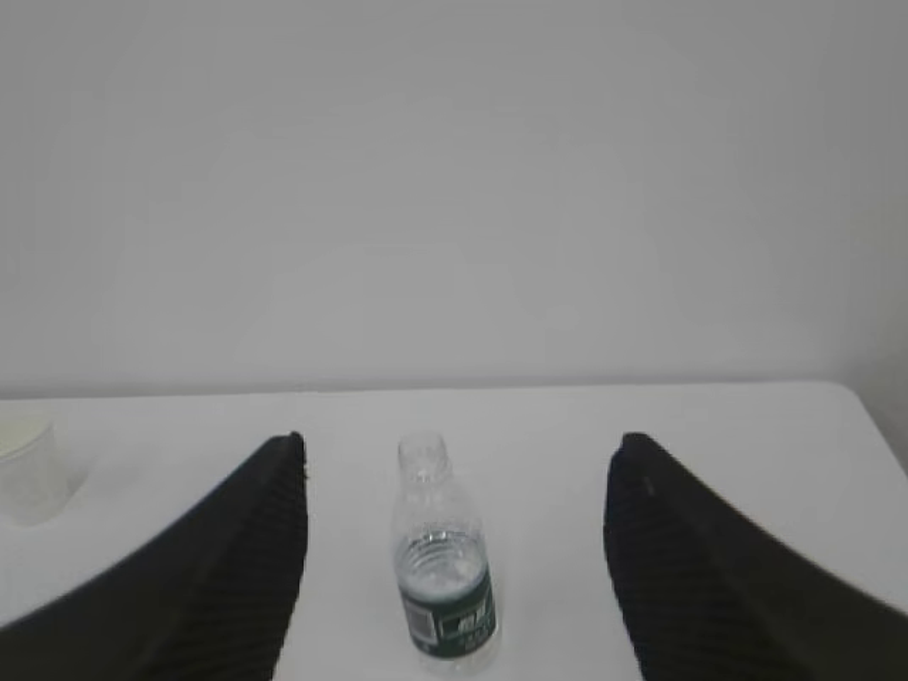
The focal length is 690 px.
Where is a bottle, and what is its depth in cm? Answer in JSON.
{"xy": [444, 571], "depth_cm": 42.8}
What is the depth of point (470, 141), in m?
0.625
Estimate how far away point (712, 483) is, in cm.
58.9
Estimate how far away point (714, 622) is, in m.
0.079
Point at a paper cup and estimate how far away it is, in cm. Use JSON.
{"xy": [29, 471], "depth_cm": 60.0}
